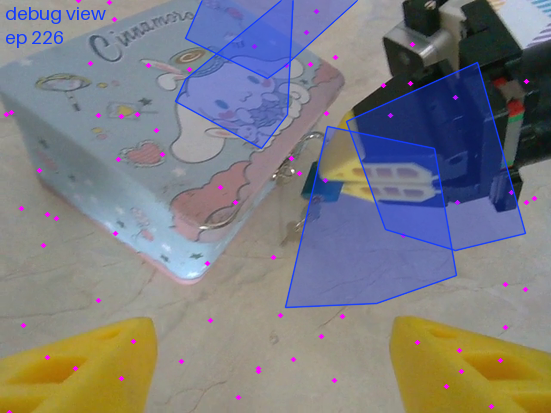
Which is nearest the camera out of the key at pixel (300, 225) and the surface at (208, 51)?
the surface at (208, 51)
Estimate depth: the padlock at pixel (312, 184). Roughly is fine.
21 centimeters
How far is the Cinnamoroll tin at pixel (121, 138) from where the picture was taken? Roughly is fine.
15 centimeters
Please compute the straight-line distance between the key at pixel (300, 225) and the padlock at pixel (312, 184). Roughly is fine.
4 centimeters
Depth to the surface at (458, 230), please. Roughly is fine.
31 centimeters
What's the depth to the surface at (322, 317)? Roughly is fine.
22 centimeters
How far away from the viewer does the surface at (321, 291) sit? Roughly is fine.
23 centimeters
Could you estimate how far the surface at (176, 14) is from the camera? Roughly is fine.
22 centimeters
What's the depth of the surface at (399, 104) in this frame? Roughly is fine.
17 centimeters
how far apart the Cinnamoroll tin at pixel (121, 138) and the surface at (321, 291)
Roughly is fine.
15 centimeters
